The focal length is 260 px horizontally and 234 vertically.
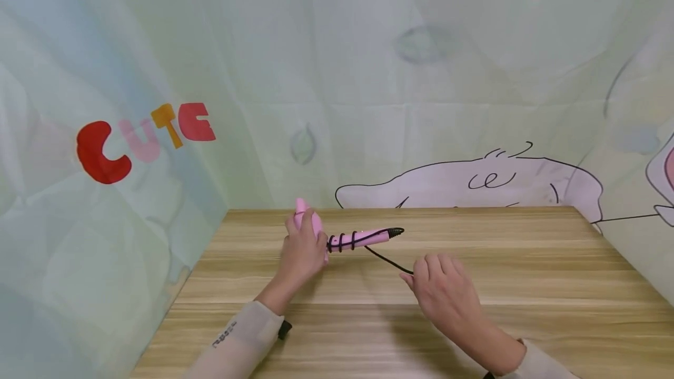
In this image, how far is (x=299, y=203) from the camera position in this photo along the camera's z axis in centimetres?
56.1

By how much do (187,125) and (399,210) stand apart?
0.581m

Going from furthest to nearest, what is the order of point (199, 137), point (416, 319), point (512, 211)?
point (512, 211) > point (199, 137) > point (416, 319)

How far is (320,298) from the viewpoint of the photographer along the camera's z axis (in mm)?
535

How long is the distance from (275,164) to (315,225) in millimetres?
223

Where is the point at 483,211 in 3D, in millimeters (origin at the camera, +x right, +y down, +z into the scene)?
(382, 67, 725)

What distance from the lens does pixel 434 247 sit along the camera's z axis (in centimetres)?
63.4

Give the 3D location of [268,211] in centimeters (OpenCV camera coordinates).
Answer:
(-23.3, 7.1, 75.8)

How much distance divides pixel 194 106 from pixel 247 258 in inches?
15.56

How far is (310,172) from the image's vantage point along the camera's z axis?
66.2 centimetres

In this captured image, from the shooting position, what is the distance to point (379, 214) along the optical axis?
2.423ft

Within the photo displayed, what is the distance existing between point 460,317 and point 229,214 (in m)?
0.632

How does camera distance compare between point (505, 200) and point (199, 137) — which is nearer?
point (199, 137)

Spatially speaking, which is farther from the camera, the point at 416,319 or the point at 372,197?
the point at 372,197

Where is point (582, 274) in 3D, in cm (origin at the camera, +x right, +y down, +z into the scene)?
(49.8, 20.0, 54.6)

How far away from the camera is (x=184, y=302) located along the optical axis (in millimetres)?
532

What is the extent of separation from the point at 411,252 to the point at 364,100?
40.2 centimetres

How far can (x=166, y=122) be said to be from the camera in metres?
0.512

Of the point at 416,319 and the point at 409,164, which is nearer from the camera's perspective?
the point at 416,319

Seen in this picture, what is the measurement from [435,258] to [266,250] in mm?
416

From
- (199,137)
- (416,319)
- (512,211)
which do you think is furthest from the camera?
(512,211)

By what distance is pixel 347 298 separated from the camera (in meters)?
0.535

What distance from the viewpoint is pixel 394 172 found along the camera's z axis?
25.92 inches
